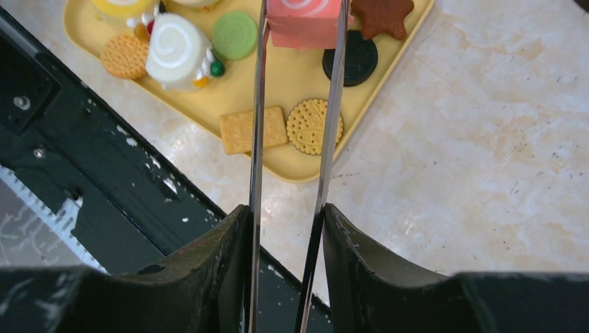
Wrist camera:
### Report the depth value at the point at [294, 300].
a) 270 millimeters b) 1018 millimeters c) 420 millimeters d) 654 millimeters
a)

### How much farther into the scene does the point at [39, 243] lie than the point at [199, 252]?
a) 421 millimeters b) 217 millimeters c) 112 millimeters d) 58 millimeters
b)

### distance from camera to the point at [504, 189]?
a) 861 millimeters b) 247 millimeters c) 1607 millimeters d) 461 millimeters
b)

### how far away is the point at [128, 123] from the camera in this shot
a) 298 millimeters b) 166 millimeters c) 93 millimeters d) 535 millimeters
a)

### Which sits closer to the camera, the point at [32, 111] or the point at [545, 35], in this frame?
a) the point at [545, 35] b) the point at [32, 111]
a)

